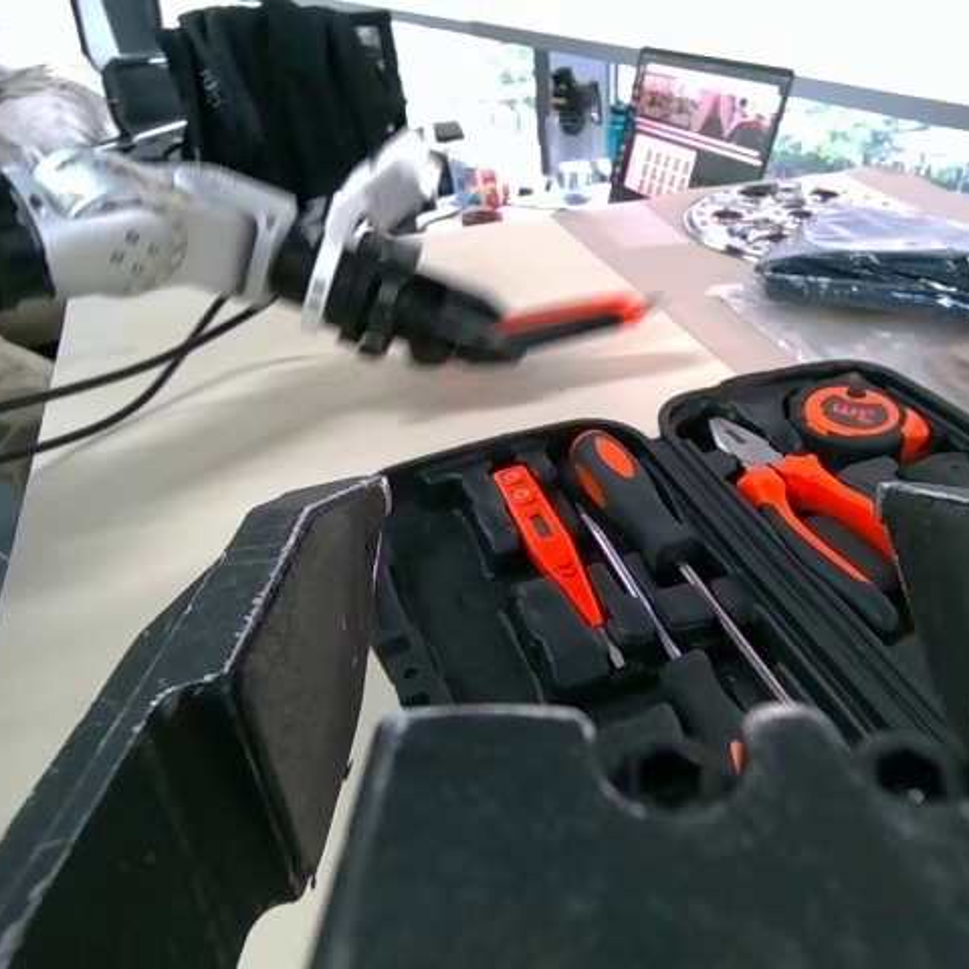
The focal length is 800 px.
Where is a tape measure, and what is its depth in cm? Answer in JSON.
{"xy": [848, 422], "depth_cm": 38.4}
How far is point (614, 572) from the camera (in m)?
0.316
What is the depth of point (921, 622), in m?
0.095
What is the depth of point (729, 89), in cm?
96.3
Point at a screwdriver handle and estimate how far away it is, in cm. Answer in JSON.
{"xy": [612, 475], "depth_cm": 34.9}
